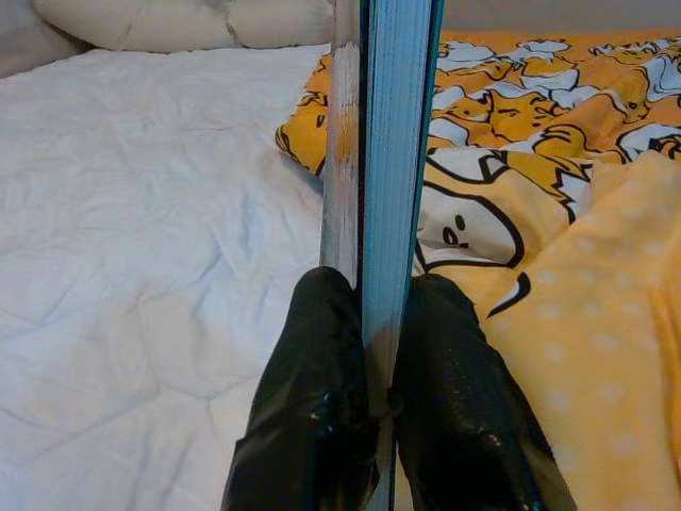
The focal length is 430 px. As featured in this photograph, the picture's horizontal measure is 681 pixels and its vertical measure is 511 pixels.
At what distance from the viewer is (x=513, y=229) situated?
31.1cm

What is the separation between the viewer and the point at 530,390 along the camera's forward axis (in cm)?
21.7

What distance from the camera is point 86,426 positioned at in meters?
0.27

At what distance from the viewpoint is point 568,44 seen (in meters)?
0.92

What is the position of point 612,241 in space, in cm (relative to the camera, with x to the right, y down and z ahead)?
(17.8, -0.9, 28.1)

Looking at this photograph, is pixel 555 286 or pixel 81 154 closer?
pixel 555 286

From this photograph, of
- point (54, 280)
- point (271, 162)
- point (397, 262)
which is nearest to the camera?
point (397, 262)

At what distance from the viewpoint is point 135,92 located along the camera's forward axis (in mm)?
816

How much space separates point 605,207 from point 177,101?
2.295ft

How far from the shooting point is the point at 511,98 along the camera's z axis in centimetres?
65.4

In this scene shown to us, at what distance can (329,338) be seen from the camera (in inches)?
2.62

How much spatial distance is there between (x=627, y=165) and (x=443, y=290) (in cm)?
38.2

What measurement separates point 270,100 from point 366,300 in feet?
2.38

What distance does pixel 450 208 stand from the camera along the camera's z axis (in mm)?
324

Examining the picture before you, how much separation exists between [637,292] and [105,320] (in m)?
0.37

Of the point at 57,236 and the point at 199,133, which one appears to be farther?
the point at 199,133

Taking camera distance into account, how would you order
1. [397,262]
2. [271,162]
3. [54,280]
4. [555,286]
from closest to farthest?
[397,262] → [555,286] → [54,280] → [271,162]

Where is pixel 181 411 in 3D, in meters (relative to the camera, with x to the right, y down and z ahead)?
(-0.099, 0.098, 0.268)

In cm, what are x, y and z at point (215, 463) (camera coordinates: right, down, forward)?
(-7.0, 11.7, 24.2)

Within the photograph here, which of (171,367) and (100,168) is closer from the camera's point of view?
(171,367)

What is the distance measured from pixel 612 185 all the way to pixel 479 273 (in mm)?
145

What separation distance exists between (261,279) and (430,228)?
0.14 metres

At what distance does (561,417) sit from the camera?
0.21 meters
